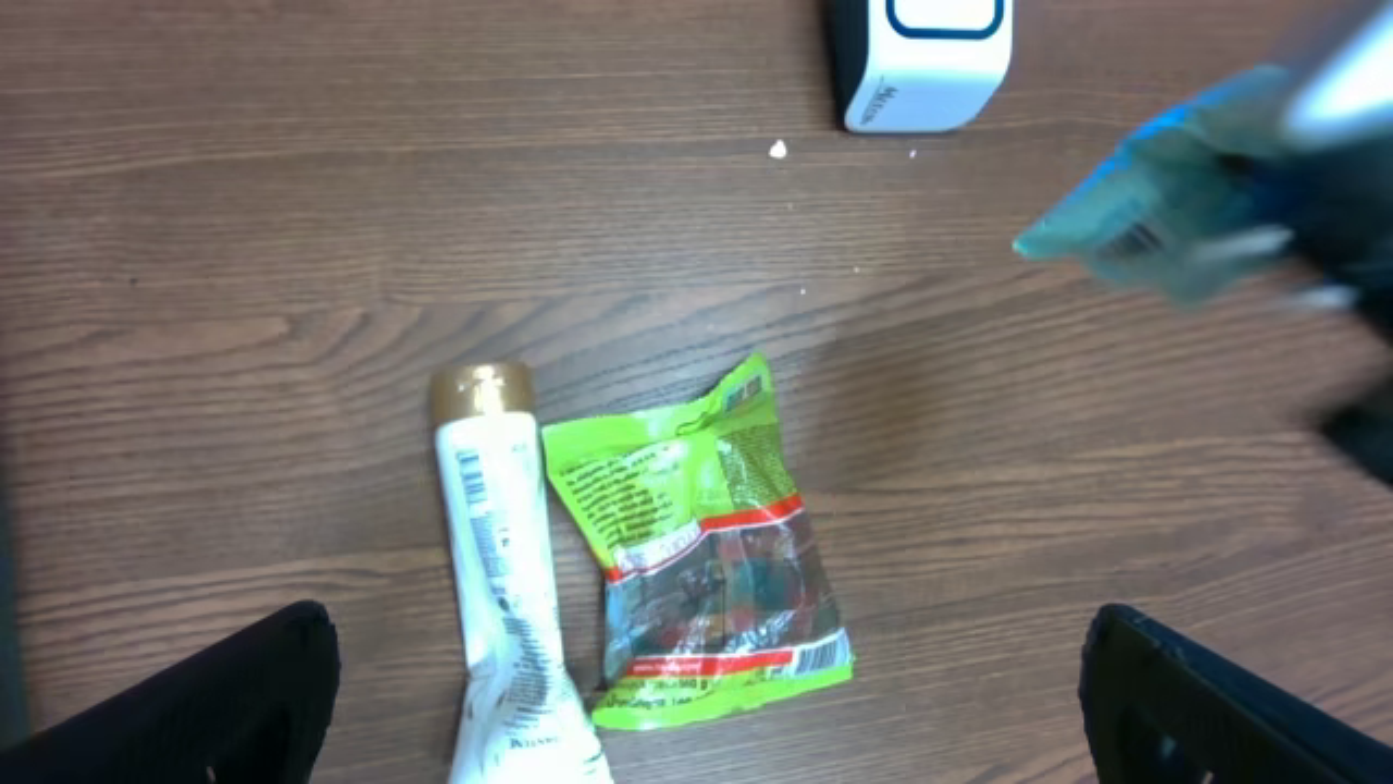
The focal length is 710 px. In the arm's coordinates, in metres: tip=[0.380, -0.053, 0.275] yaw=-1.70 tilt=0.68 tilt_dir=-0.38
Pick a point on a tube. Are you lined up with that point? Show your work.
Tube: pixel (529, 741)
Spot straight below the gripper: (586, 560)
Offset right in the picture ≈ -0.024 m
Offset up in the picture ≈ -0.075 m
Picture right, in the arm's axes = (cos(yaw), sin(yaw)) = (cos(-1.70), sin(-1.70)) = (-0.129, -0.992)
Picture up, in the arm's axes = (-sin(yaw), cos(yaw)) = (0.992, -0.129)
Move = offset right × picture right + offset up × picture up = -0.024 × (-0.129, -0.992) + (-0.075) × (0.992, -0.129) = (-0.071, 0.033) m
New position = tip + move = (0.380, -0.053) + (-0.071, 0.033) = (0.309, -0.020) m
Length of the move = √((-0.071)² + 0.033²) = 0.078 m
Lined up (within 0.02 m)? 0.078 ≥ 0.02, so no
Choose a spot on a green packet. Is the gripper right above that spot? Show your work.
Green packet: pixel (728, 641)
Spot straight below the gripper: (586, 560)
Offset right in the picture ≈ 0.067 m
Offset up in the picture ≈ -0.036 m
Picture right, in the arm's axes = (cos(yaw), sin(yaw)) = (cos(-1.70), sin(-1.70)) = (-0.129, -0.992)
Picture up, in the arm's axes = (-sin(yaw), cos(yaw)) = (0.992, -0.129)
Move = offset right × picture right + offset up × picture up = 0.067 × (-0.129, -0.992) + (-0.036) × (0.992, -0.129) = (-0.044, -0.062) m
New position = tip + move = (0.380, -0.053) + (-0.044, -0.062) = (0.336, -0.115) m
Length of the move = √((-0.044)² + (-0.062)²) = 0.076 m
Lined up (within 0.02 m)? 0.076 ≥ 0.02, so no
